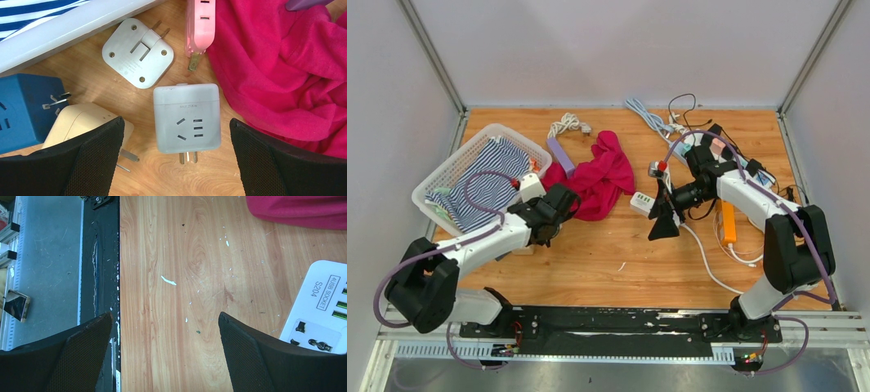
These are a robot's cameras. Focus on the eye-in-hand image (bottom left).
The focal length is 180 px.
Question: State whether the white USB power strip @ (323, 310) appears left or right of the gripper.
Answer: right

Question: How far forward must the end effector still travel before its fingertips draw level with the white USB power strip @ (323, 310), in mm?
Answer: 12

